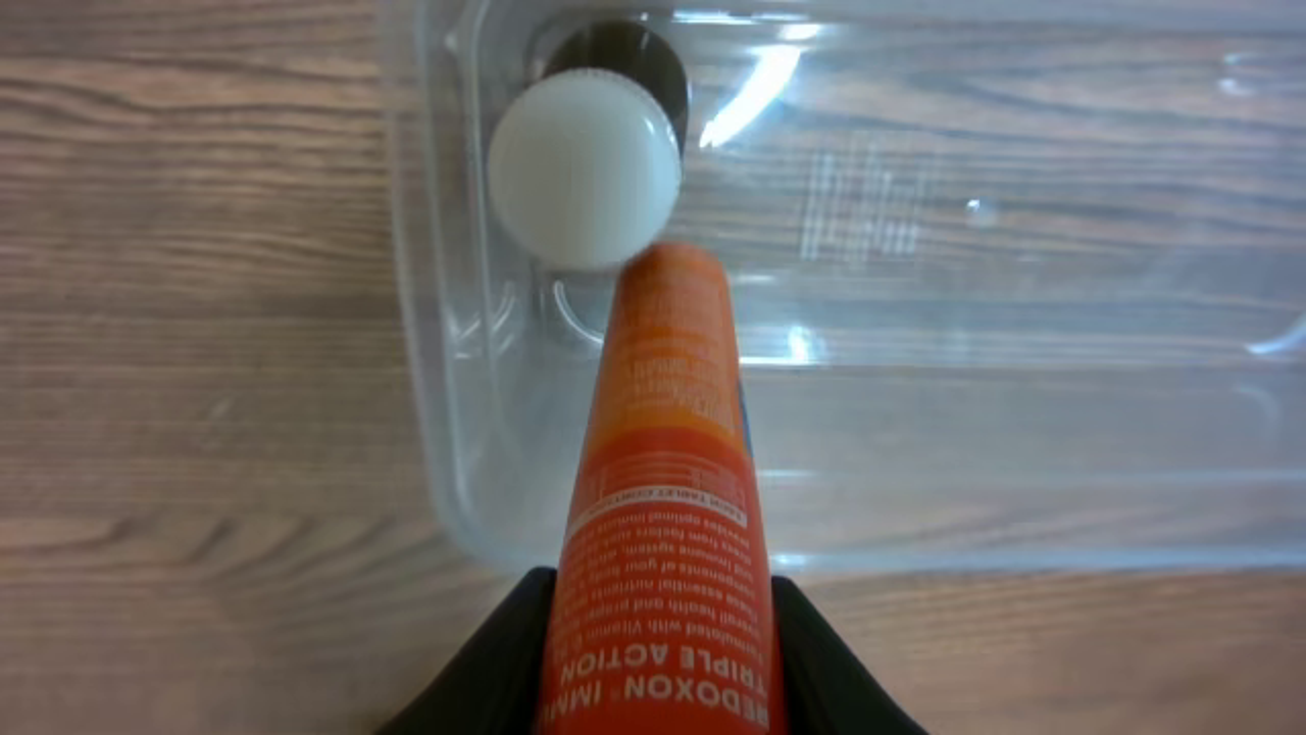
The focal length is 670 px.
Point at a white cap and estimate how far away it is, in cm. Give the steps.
Location: (582, 150)
Edge pixels: (584, 70), (584, 268)
Span in the image = 268 - 70 = 198 px
Physical span ≈ 2.8 cm
Depth = focal length × physical span / span in the image = 670 × 2.8 / 198 = 9.5 cm
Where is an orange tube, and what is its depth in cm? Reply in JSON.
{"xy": [660, 650], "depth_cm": 6.6}
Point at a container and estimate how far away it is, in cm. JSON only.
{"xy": [994, 194], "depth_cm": 22.0}
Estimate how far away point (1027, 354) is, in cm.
24.5
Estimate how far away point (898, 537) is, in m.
0.276
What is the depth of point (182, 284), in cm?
21.8
